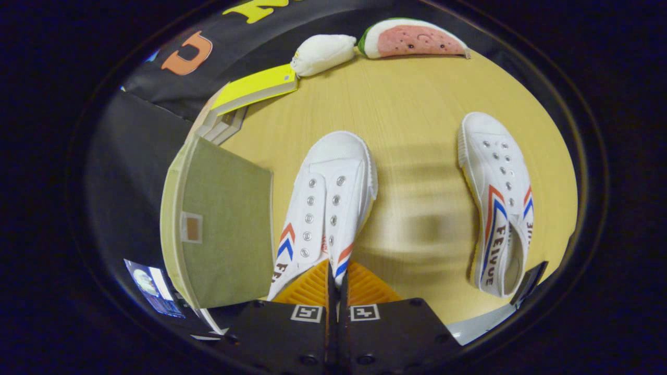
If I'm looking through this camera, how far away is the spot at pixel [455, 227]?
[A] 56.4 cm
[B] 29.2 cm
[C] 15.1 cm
C
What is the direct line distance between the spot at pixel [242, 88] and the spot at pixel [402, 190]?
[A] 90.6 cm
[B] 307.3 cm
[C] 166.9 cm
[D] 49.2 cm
D
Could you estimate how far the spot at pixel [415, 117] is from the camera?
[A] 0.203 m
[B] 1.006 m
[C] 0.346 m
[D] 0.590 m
A
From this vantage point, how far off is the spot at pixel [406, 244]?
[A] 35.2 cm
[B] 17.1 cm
B
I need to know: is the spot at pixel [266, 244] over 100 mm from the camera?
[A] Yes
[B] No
A
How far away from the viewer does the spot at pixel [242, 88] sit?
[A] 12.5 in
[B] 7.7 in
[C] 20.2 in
A
